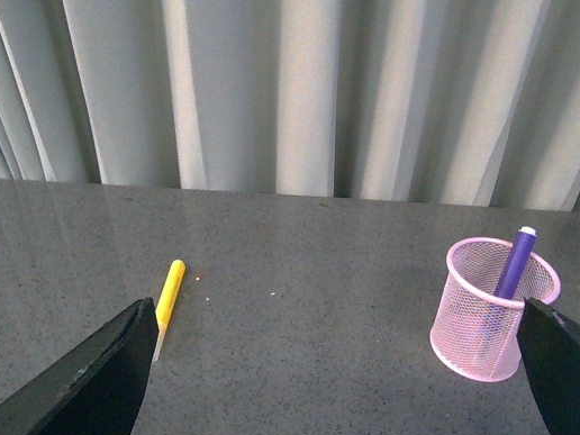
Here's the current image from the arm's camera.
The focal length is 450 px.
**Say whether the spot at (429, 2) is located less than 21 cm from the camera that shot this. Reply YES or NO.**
NO

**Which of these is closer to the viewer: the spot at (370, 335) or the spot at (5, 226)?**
spot at (370, 335)

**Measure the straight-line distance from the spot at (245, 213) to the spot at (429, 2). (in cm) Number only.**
34.9

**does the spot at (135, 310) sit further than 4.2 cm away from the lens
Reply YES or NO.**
YES

